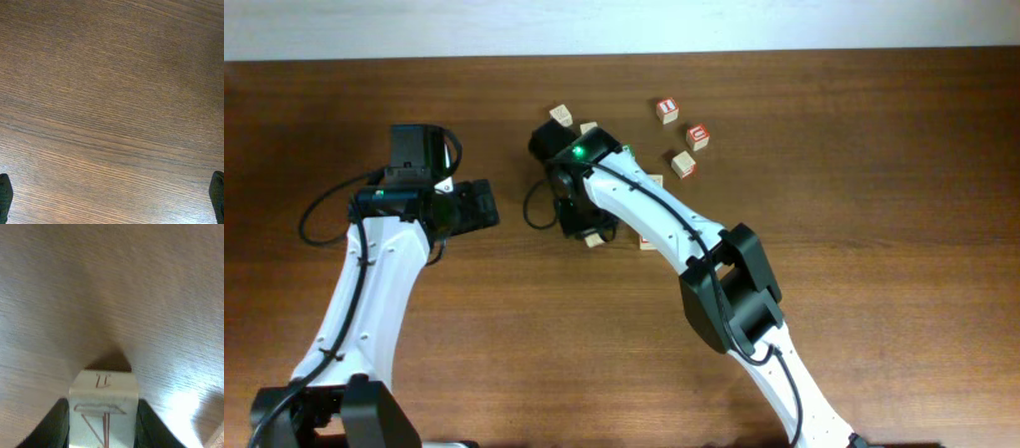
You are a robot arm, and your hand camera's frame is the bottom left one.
Q: Along the viewing direction, how far away is the pale wooden block at <103, 387>? Measure in centimetres.
A: 9cm
